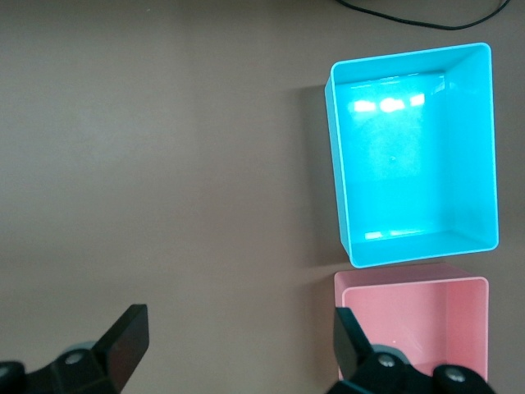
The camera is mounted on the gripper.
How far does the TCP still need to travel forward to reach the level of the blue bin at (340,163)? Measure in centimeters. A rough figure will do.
~35 cm
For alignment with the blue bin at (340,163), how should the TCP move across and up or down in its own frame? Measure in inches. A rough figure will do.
5 in right and 3 in up
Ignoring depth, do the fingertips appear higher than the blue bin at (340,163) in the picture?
no
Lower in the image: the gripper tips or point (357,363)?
point (357,363)
